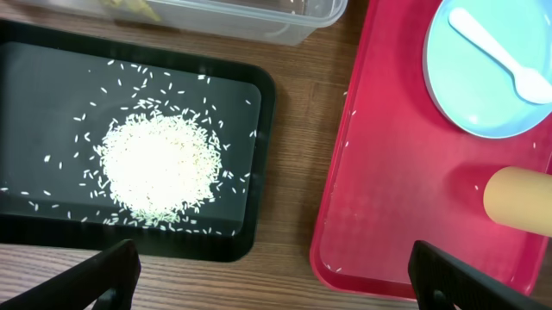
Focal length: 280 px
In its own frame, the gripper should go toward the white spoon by 11.9 in to the right and 0.1 in up.
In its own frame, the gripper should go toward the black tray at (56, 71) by 8.2 in to the left and 1.1 in up.
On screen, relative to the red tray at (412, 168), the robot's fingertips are lower.
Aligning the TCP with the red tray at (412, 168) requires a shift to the right.
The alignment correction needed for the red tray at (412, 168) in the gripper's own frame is 6.3 in to the right and 3.3 in down.
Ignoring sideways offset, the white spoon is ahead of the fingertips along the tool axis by 10.1 in.
